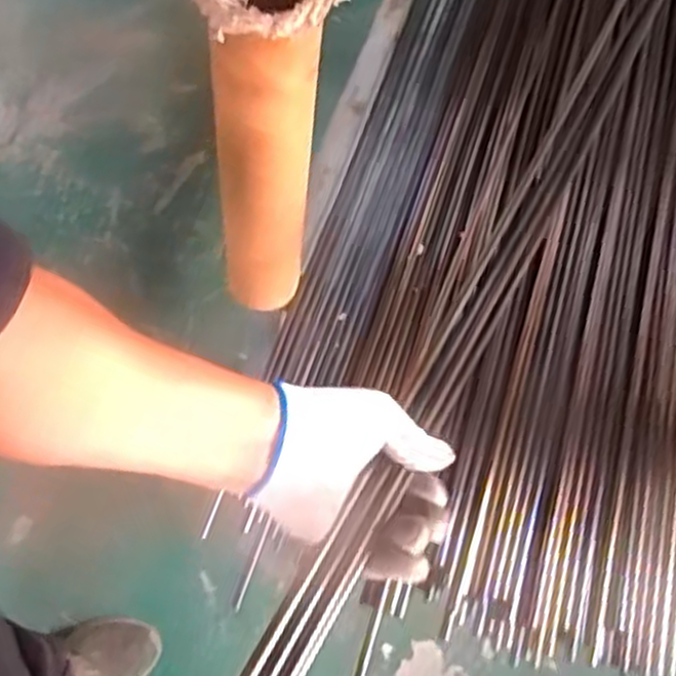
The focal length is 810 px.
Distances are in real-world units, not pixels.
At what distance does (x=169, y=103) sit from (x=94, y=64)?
0.833 ft

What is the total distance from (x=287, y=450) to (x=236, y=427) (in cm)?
5.1

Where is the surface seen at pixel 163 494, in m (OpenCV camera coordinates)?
(-0.307, 0.272, 1.449)

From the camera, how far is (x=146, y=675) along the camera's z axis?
131.1 cm

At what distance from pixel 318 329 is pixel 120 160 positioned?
924 millimetres

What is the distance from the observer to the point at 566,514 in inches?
37.93

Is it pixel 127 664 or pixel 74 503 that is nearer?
pixel 127 664

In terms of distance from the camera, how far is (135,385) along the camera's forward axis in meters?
0.487

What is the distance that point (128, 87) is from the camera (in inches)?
72.08

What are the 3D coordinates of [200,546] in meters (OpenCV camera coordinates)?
(-0.240, 0.356, 1.446)

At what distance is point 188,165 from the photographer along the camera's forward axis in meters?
1.745

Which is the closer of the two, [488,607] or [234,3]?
[234,3]

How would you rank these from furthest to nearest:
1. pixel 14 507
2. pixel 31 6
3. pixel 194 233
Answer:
pixel 31 6, pixel 194 233, pixel 14 507

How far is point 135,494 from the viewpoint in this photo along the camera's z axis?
57.01 inches

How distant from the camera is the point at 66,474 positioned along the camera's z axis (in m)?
1.444

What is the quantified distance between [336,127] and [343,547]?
2.367 feet

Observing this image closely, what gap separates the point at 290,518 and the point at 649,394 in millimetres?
642

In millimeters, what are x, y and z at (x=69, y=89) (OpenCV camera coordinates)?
(-643, -590, 1855)

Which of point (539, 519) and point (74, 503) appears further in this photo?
point (74, 503)

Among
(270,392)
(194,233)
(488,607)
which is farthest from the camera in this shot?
(194,233)

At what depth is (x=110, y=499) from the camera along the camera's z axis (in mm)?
1440

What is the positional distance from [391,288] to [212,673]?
70.8 centimetres

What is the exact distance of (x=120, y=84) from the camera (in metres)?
1.843
